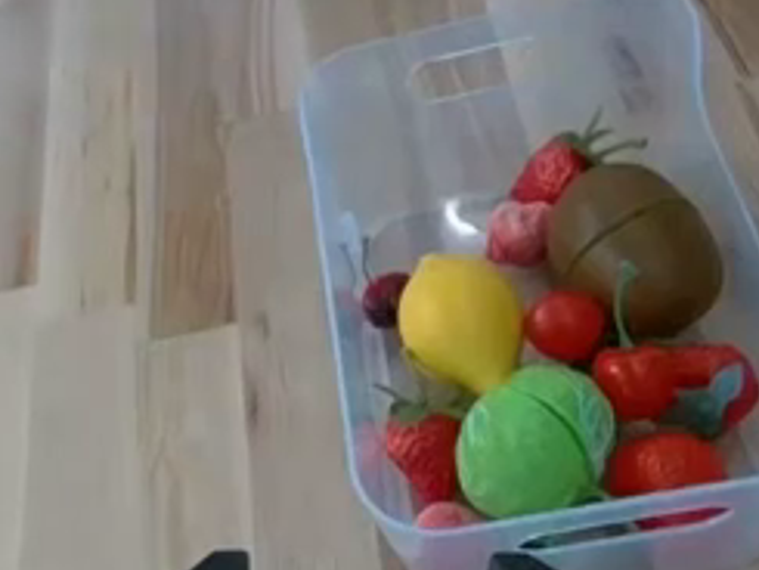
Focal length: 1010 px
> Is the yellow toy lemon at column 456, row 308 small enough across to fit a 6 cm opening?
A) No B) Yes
B) Yes
